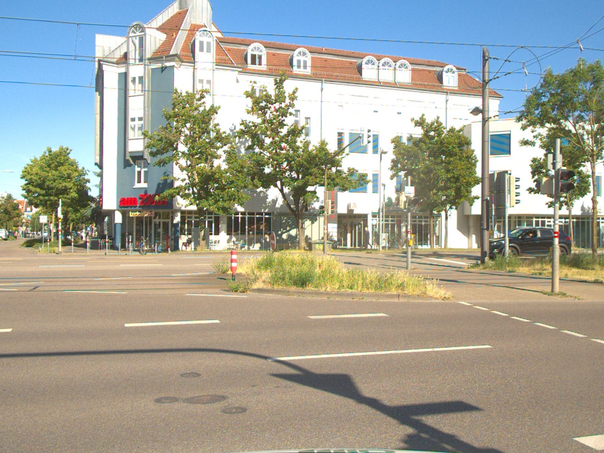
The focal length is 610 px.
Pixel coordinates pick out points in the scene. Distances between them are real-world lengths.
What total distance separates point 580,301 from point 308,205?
39409 millimetres

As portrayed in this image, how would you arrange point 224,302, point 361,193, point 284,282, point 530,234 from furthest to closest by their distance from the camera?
point 361,193 → point 530,234 → point 284,282 → point 224,302

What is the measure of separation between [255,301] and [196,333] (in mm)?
3554

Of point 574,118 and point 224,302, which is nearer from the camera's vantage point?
point 224,302

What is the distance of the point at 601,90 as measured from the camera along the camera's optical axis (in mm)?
24750

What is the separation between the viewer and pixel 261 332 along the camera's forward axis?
876cm

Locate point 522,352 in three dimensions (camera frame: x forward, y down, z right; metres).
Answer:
(7.47, 1.48, 2.71)

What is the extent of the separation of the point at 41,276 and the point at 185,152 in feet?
66.1

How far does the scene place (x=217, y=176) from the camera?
119ft

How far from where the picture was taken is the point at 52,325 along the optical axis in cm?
939

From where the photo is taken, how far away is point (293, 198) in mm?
44539

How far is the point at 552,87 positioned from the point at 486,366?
2112 centimetres

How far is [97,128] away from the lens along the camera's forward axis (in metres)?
49.1

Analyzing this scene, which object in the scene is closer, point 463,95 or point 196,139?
point 196,139

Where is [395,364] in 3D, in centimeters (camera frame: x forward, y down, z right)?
(686, 148, 105)

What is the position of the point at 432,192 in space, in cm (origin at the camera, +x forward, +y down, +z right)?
(4135, -221, 886)

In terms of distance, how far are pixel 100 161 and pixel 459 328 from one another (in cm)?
4455

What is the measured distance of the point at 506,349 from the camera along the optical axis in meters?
7.66

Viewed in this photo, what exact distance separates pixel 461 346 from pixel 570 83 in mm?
19562

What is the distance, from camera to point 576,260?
75.6 feet

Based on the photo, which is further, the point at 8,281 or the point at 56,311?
the point at 8,281

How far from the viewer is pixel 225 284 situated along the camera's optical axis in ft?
51.8

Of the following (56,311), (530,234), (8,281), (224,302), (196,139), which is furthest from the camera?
(196,139)
